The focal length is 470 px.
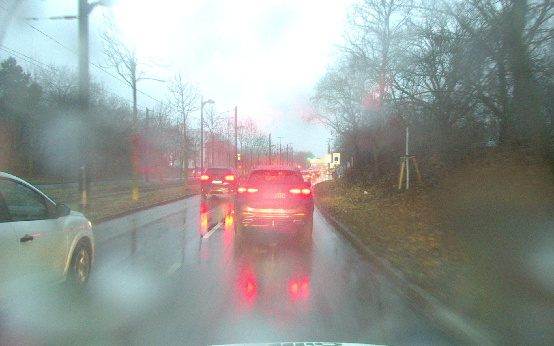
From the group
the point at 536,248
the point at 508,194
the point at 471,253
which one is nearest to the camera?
the point at 536,248

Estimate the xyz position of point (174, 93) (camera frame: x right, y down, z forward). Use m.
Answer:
(-6.88, -4.71, 29.92)

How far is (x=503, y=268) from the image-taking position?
5895 millimetres

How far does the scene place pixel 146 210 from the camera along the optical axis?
16.9m

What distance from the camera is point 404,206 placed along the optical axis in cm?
1338

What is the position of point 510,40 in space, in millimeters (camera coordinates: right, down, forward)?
(3544, -1909, 7209)

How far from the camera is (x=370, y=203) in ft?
54.8

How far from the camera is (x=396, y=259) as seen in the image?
7.32 metres

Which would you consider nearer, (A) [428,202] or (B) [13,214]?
(B) [13,214]

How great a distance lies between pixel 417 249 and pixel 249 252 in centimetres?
360

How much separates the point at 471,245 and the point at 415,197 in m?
6.16

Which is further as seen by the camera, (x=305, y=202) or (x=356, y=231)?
(x=356, y=231)

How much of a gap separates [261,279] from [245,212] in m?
1.40

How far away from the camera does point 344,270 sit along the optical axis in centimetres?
978

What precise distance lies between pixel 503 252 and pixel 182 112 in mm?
25400

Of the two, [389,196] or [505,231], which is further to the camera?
[389,196]

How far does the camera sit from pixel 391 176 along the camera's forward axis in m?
25.8

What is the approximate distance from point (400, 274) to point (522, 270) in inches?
60.4

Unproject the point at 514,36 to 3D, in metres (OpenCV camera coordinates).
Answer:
(3.58, -1.95, 7.15)

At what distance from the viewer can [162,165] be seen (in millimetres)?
60149

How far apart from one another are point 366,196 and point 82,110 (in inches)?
471

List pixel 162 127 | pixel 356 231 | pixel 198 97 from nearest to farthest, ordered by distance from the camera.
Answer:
1. pixel 356 231
2. pixel 198 97
3. pixel 162 127

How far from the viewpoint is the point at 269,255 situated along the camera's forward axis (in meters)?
9.84
